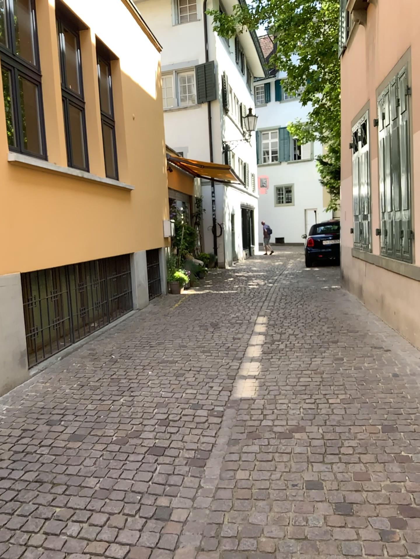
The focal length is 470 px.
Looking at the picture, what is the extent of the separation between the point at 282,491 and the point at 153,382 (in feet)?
6.48

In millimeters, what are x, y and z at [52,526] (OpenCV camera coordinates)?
(-766, 1204, 2270)

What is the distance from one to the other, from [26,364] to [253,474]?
2.65 meters

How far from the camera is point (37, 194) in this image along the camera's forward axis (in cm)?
455

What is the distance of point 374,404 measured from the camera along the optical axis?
3.49 m

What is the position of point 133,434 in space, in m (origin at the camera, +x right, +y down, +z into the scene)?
(-0.53, 1.08, 3.22)

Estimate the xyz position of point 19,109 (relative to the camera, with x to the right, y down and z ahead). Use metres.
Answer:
(-1.75, -1.55, 4.30)

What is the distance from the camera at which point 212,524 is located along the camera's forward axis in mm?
2248

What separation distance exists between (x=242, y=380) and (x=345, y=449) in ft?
4.90

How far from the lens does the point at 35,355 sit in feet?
15.9

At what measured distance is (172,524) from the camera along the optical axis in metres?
2.26

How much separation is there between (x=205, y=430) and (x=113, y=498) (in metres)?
0.93

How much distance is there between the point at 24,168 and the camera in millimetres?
4410

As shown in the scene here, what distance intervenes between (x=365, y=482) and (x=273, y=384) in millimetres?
1622

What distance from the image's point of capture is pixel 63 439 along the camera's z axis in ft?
10.4

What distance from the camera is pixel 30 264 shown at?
4488 millimetres

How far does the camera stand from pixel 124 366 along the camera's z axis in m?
4.65
